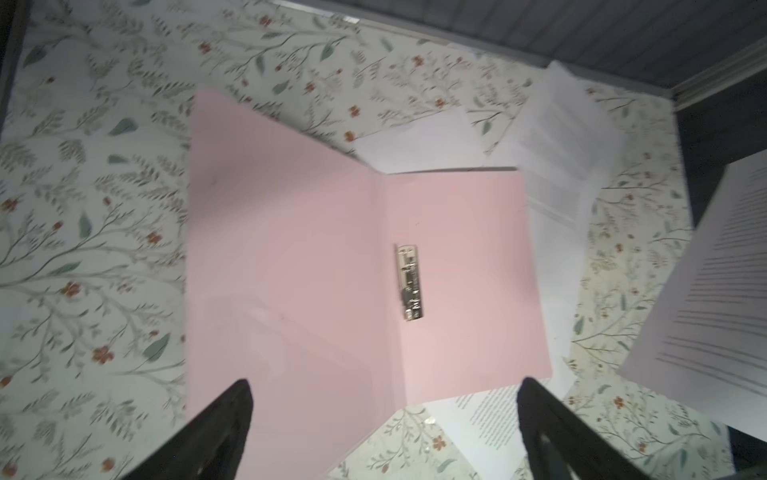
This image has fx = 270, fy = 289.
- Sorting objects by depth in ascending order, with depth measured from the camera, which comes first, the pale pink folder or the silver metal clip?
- the pale pink folder
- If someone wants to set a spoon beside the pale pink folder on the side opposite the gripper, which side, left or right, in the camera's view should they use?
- left
